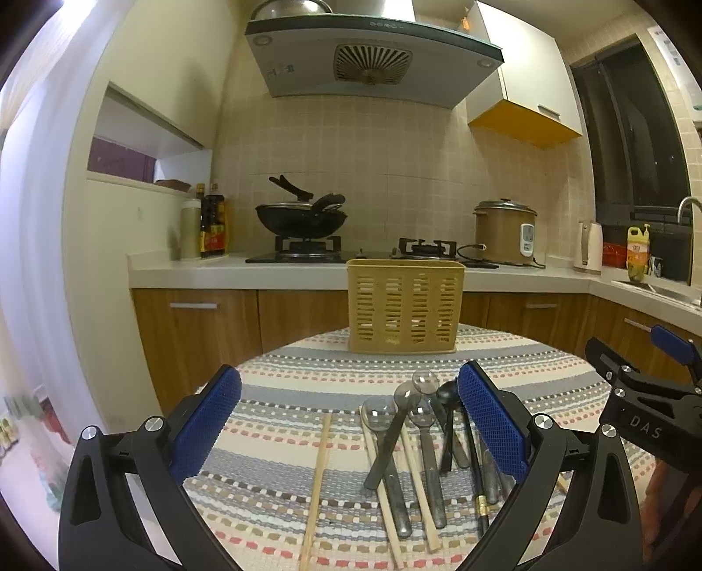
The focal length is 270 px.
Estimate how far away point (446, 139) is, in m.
1.115
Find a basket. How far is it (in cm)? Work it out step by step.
Position in the image: (403, 304)
Edge pixels: (349, 306), (460, 307)
Size in pixels = √((460 − 349)² + (307 − 306)²) = 111 px
Physical size ≈ 18.0 cm
Distance from the camera = focal length × physical size / size in pixels = 270 × 18.0 / 111 = 43.8 cm
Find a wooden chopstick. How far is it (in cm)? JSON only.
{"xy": [323, 454], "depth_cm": 22.2}
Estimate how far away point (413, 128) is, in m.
1.097
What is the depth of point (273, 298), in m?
0.622
